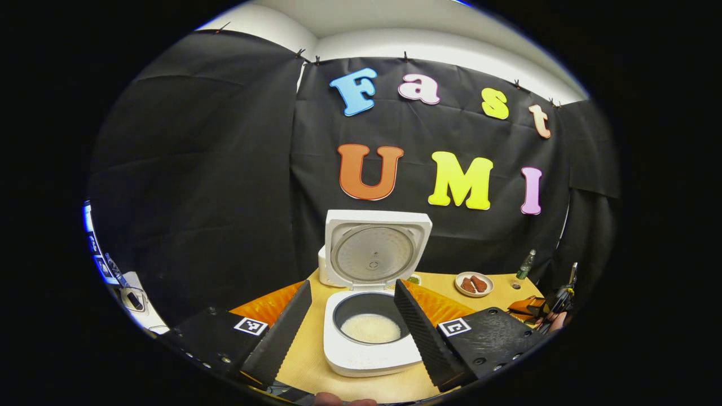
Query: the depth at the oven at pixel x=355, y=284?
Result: Oven not visible.
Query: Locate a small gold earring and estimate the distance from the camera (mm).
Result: Not visible.
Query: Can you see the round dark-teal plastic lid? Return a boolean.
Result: False
